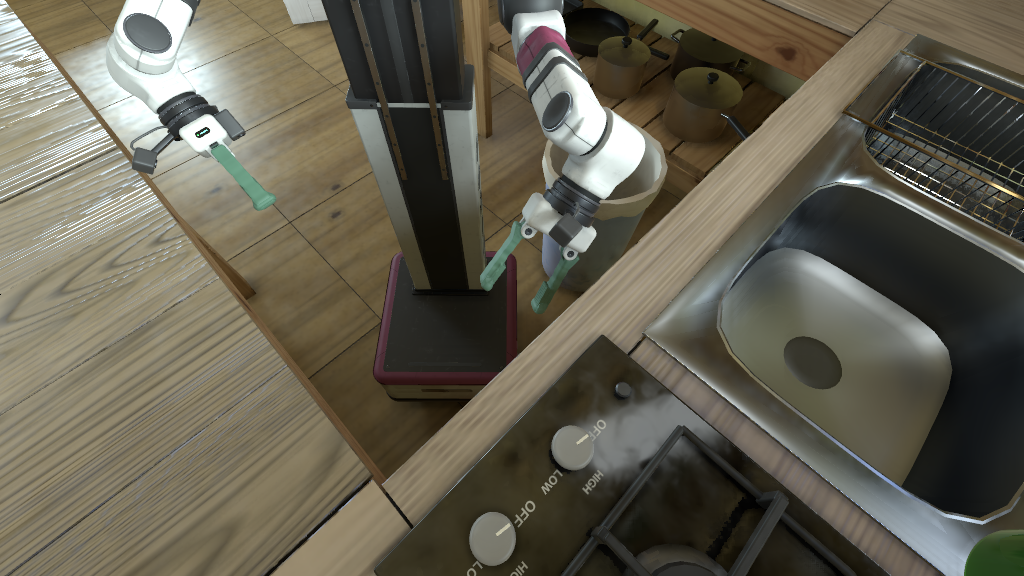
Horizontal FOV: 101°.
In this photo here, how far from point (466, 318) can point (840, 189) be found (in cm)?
87.3

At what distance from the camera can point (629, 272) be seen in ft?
1.676

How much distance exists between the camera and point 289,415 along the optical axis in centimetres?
42.1

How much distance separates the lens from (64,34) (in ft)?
7.451

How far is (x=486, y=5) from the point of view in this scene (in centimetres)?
145.1

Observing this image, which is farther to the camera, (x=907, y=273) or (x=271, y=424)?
(x=907, y=273)

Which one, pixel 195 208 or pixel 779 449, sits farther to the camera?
pixel 195 208

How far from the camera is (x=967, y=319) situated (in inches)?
22.82

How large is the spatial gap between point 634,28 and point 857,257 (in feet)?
4.471

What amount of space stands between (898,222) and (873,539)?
42.6 cm

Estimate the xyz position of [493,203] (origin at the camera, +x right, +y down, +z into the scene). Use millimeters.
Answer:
(-75, -343, 1727)

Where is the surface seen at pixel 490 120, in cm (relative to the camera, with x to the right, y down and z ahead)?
(-9.4, -73.0, 185.4)

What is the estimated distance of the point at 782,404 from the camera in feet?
1.410

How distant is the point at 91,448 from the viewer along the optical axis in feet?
1.324

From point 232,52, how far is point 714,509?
2840mm

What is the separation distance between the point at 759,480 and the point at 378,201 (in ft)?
5.336

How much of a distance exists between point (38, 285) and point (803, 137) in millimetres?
1015

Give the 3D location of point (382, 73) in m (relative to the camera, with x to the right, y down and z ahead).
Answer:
(-0.199, -0.330, 0.655)

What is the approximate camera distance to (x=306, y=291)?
59.51 inches

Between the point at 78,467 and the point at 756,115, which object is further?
the point at 756,115

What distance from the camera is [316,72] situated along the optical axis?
2.139 metres

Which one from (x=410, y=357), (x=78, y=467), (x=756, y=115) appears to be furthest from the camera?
(x=756, y=115)

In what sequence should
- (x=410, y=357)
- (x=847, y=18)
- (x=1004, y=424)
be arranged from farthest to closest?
(x=410, y=357) > (x=847, y=18) > (x=1004, y=424)
